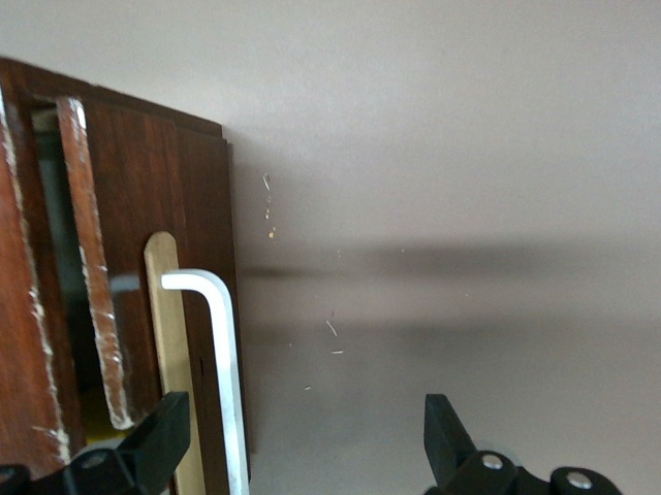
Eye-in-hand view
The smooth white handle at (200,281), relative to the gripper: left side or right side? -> left
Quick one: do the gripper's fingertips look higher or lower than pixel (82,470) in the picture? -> higher
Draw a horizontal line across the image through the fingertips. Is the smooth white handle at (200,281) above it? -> yes
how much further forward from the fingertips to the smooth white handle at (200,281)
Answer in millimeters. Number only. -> 37
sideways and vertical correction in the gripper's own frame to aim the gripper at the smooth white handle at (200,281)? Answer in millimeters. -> left by 55, up by 45
